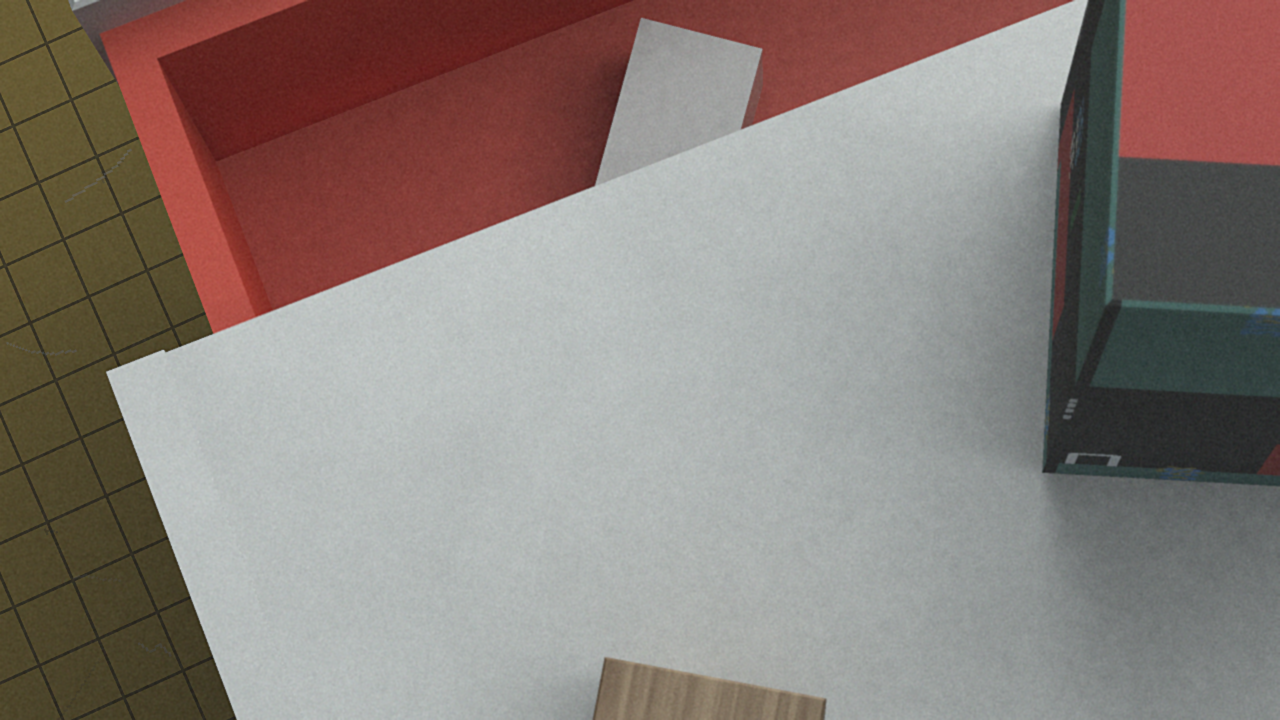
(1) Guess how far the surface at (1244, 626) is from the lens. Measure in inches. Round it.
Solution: Maybe 34in.
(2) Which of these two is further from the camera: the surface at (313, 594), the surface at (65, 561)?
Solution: The surface at (65, 561) is deeper.
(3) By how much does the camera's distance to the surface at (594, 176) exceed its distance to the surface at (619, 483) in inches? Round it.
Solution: 6in.
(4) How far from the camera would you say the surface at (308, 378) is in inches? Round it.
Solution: 34in, roughly.
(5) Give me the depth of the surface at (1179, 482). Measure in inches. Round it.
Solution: Maybe 34in.
